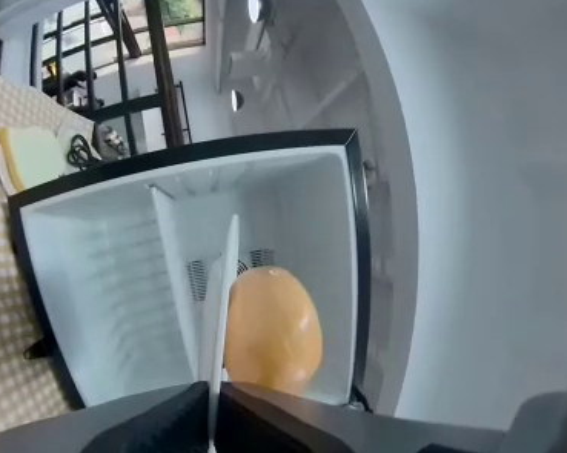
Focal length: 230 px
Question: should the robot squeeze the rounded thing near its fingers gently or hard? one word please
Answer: gently

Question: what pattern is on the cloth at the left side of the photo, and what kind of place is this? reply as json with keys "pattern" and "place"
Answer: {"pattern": "checkered", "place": "indoor room"}

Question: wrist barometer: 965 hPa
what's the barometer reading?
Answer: 965 hPa

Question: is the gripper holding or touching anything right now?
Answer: it seems to have a smooth, rounded orange object at its fingers, though it's hard to tell how firmly it's held.

Question: The spot at pixel <175, 329> is how far from the camera? Measure in millimeters.
Answer: 418 mm

Question: depth of the spot located at <271, 327>
Measure in millimeters.
Answer: 117 mm

